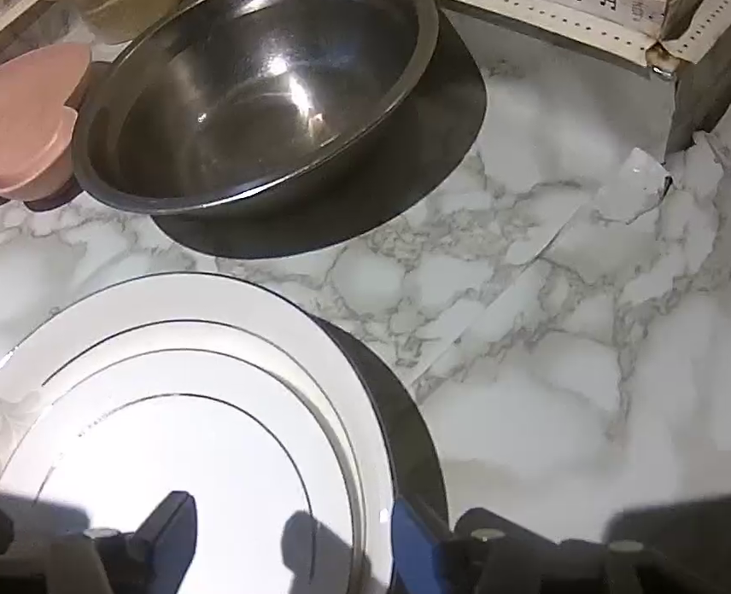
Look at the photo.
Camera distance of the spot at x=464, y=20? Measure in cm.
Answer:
29.1 centimetres
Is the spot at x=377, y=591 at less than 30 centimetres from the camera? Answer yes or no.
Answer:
Yes
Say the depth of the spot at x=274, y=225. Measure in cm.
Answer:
29.6 centimetres
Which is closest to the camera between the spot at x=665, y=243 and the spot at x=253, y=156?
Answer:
The spot at x=665, y=243
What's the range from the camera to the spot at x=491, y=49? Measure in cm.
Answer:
29.4 centimetres
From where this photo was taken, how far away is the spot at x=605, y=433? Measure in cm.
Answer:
20.6 centimetres
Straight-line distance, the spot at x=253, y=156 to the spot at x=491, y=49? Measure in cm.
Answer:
13.5 centimetres
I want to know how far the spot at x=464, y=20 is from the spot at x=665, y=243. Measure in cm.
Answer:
14.2 centimetres
